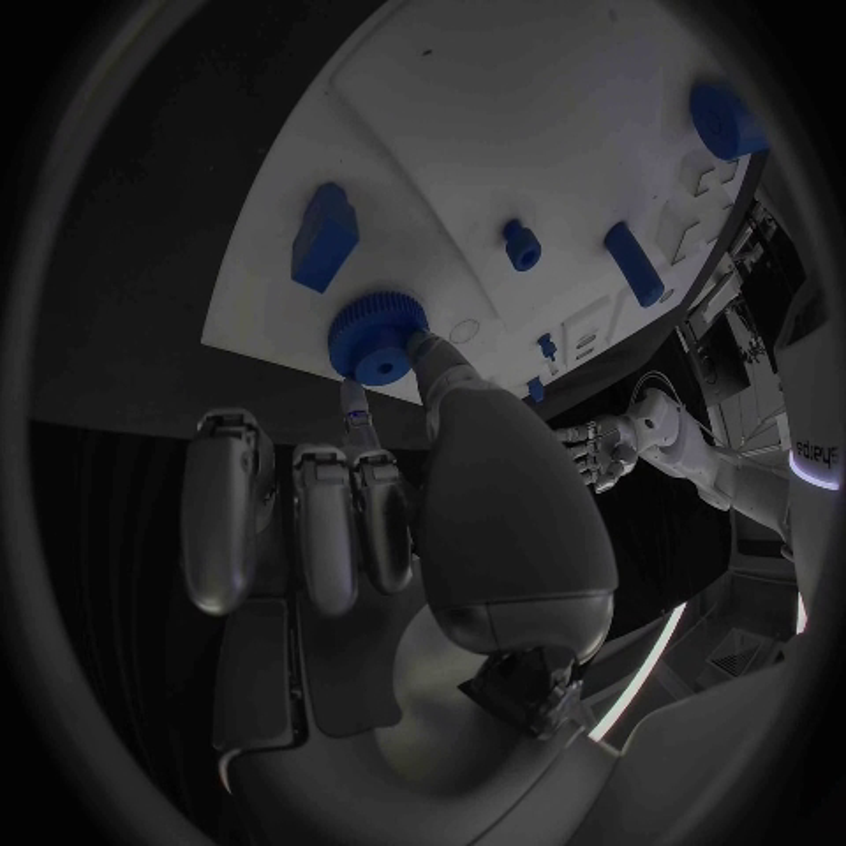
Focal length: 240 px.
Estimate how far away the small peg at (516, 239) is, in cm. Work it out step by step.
Actual size ≈ 1.7 cm
Endpoints: (508, 224), (533, 266)
Size in pixels = √((533 - 508)² + (266 - 224)²) = 49 px
Distance from the camera = focal length × actual size / size in pixels = 240 × 1.7 / 49 = 8.3 cm
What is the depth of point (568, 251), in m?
0.098
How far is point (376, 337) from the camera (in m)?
0.118
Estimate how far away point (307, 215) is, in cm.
6.5
